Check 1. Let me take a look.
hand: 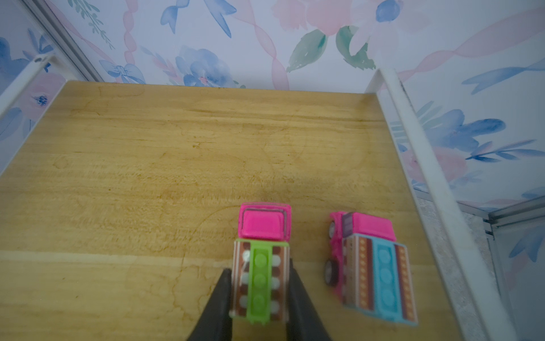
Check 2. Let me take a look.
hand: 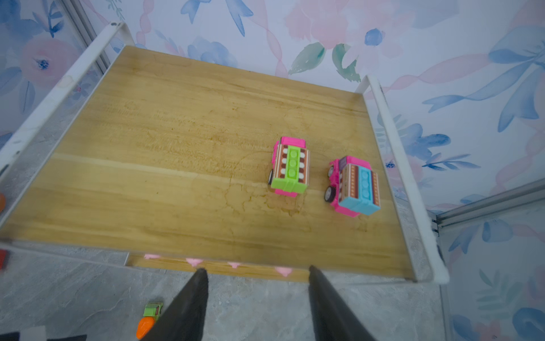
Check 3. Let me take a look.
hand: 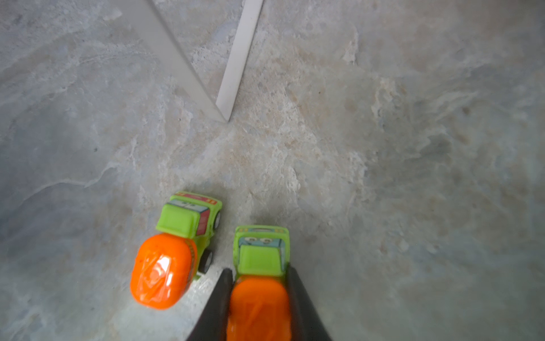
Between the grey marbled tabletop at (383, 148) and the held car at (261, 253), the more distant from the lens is the grey marbled tabletop.
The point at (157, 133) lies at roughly 13cm from the camera.
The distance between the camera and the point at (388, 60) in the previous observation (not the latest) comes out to 36cm.
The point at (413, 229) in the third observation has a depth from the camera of 11cm.
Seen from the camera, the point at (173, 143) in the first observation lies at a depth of 15cm.
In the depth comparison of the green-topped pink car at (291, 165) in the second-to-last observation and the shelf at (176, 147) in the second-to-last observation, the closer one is the green-topped pink car.
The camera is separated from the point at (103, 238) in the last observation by 13cm.
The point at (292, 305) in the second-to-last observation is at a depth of 42cm.
